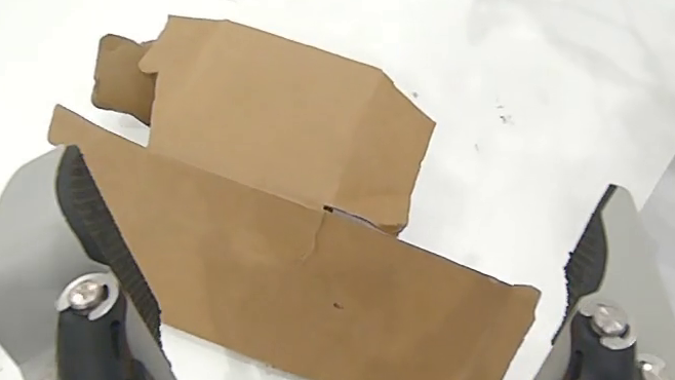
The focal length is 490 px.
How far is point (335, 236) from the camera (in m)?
0.201
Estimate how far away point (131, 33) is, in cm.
30.4
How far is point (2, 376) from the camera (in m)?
0.217
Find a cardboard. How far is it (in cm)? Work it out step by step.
Location: (272, 137)
Edges: (56, 111), (536, 301)
Span in the image = √((536 − 56)² + (301 − 111)²) = 516 px
Actual span ≈ 22.5 cm
Distance from the camera = focal length × actual span ÷ span in the image = 490 × 22.5 ÷ 516 = 21.4 cm
